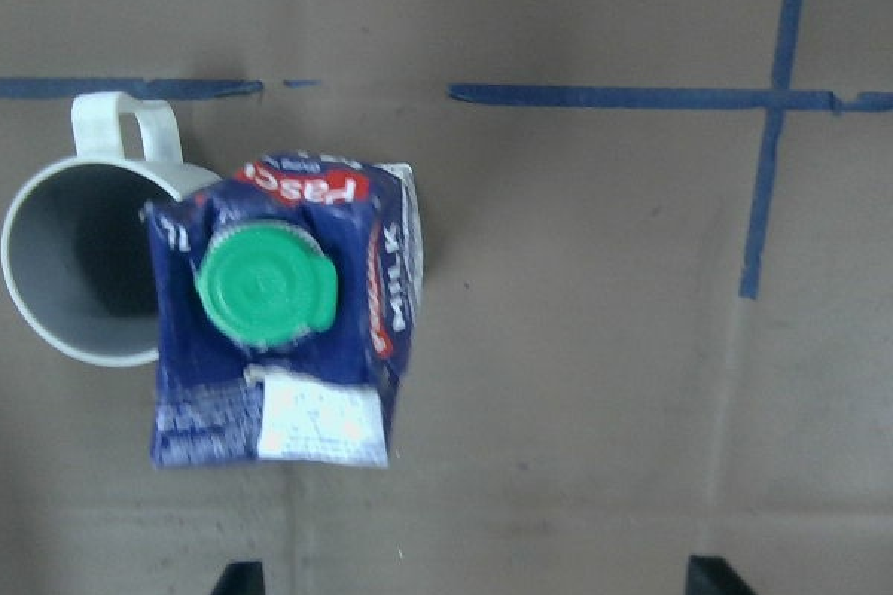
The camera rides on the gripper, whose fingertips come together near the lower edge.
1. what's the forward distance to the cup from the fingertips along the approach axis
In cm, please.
15.8 centimeters
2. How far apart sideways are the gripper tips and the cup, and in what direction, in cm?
16.9 centimeters to the left
